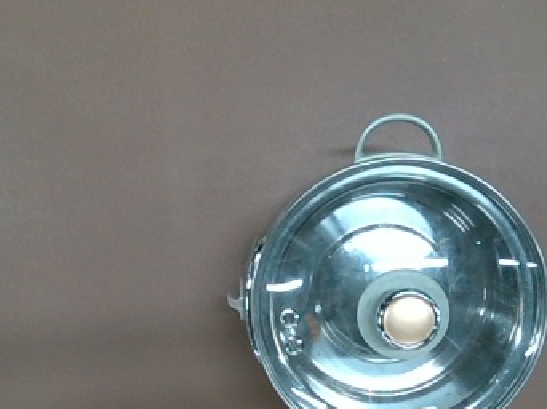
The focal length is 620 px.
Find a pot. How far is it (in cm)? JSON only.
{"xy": [395, 315], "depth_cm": 45.3}
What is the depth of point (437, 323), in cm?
45.6
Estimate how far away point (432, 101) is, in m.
0.611
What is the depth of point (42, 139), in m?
0.616
